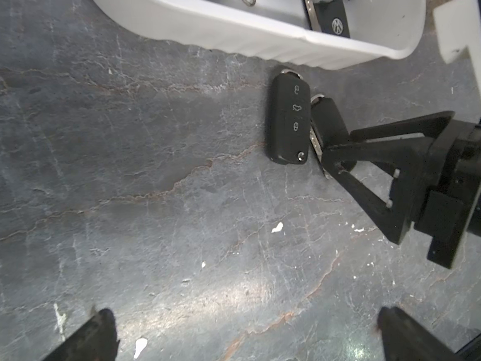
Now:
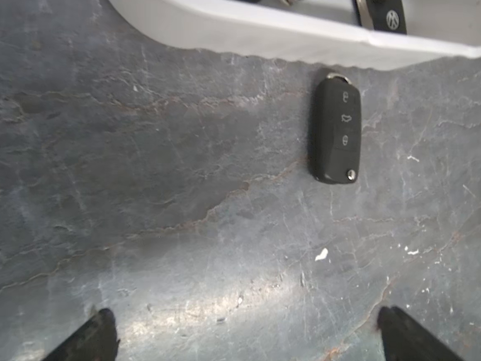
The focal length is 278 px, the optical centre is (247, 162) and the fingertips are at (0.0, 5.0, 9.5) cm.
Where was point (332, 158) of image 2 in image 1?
[284, 141]
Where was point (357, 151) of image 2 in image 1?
[307, 136]
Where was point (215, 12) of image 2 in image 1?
[181, 6]
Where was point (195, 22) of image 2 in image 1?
[164, 15]
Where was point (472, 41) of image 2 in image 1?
[397, 46]
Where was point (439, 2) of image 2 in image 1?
[375, 16]
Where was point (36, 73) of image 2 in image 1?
[19, 52]
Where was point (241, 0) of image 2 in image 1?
out of view
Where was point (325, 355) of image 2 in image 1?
[280, 318]
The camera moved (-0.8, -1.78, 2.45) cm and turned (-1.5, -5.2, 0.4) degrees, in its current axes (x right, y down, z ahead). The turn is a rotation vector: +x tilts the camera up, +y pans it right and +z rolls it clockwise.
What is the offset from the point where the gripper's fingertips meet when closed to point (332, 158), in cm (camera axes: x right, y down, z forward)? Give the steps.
Same point in image 1: (284, 141)
Lens distortion: small
Corrected for the turn = (284, 141) rotated by (1.5, 5.2, -0.4) degrees = (310, 133)
Disparity in y = 133 - 158 = -25 px
Pixels from centre = 133 - 162 = -29 px
Depth = (focal length * move down - pixels from centre * move ahead) / disparity = (278 * (-1.78) - (-29) * 2.45) / (-25) = (-494.84 - (-71.05)) / (-25) = -423.79 / (-25) = 17.0 cm
Right of the camera = (x - centre x) * depth / focal length = (332 - 247) * 17.0 / 278 = 5.2 cm
Down from the camera = (y - centre y) * depth / focal length = (158 - 162) * 17.0 / 278 = -0.2 cm
From the fingertips = (right, down, depth) - fingertips = (5.2, -0.2, 17.0) - (0.0, 5.0, 9.5) = (5.2, -5.2, 7.5) cm
Between the fingers? no
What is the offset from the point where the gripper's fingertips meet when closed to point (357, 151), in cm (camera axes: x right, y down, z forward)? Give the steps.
Same point in image 1: (307, 136)
Lens distortion: small, but non-square pixels can throw off triangulation
Depth: about 18.5 cm
Right of the camera = (x - centre x) * depth / focal length = (357 - 247) * 18.5 / 278 = 7.3 cm
Down from the camera = (y - centre y) * depth / focal length = (151 - 162) * 18.5 / 278 = -0.7 cm
From the fingertips = (right, down, depth) - fingertips = (7.3, -0.7, 18.5) - (0.0, 5.0, 9.5) = (7.3, -5.7, 9.0) cm
Between the fingers? no
